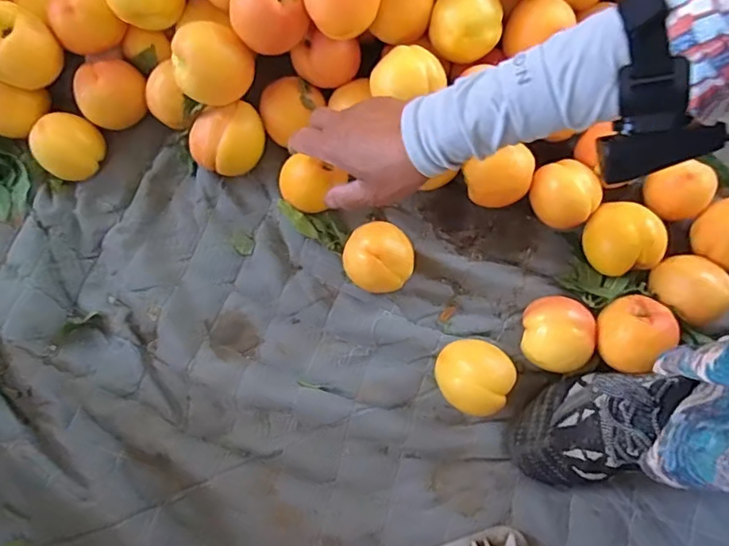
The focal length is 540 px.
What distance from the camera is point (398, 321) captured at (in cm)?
51.3

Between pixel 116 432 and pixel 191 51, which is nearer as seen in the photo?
pixel 191 51

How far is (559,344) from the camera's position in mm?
462

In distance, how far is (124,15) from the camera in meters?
0.475

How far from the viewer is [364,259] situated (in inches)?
18.55

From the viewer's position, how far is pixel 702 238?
0.480 m

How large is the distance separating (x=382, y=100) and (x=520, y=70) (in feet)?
0.375

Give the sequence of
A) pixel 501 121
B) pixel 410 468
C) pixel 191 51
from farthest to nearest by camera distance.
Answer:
pixel 410 468 → pixel 191 51 → pixel 501 121

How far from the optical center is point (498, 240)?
1.723 ft

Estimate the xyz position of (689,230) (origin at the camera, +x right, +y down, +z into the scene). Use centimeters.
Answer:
(30.6, -4.0, 51.2)

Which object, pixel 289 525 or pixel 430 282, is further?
pixel 430 282

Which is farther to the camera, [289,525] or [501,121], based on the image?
[289,525]

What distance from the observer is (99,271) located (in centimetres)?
53.5

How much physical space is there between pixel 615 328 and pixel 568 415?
0.279 feet

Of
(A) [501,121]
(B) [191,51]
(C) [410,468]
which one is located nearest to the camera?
(A) [501,121]

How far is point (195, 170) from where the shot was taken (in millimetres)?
542

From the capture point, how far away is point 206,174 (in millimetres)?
531

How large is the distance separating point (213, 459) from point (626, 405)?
14.10 inches

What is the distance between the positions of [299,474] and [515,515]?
19.4 cm

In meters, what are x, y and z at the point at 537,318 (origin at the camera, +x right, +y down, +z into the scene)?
(0.151, 0.040, 0.476)

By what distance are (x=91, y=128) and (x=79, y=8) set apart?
103 mm

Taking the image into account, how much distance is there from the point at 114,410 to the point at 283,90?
1.113 feet

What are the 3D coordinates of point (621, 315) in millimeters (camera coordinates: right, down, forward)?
(216, 36, 458)
